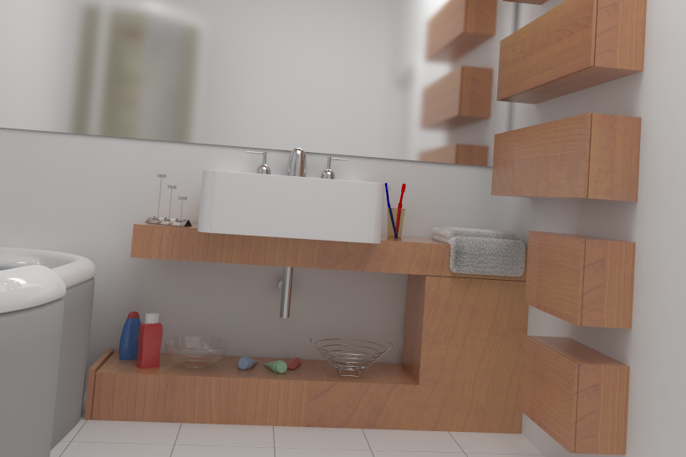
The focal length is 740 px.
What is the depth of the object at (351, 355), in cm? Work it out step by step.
Edge pixels: (310, 341), (392, 345)
Physical span: about 32.6 cm
Span in pixels = sqrt((392 - 310)^2 + (345 - 341)^2) = 82 px
Depth = focal length * physical span / span in pixels = 740 * 32.6 / 82 = 294.2 cm
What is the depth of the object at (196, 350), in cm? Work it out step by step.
Edge pixels: (166, 352), (225, 352)
Physical span: about 23.2 cm
Span in pixels = 225 - 166 = 59 px
Depth = focal length * physical span / span in pixels = 740 * 23.2 / 59 = 291.0 cm
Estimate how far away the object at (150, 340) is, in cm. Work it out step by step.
Edge pixels: (152, 313), (147, 368)
Physical span: about 21.1 cm
Span in pixels = sqrt((152 - 147)^2 + (368 - 313)^2) = 55 px
Depth = focal length * physical span / span in pixels = 740 * 21.1 / 55 = 283.9 cm
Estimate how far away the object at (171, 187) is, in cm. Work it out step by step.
Edge pixels: (165, 174), (165, 225)
Physical span: about 19.7 cm
Span in pixels = 225 - 174 = 51 px
Depth = focal length * physical span / span in pixels = 740 * 19.7 / 51 = 285.8 cm
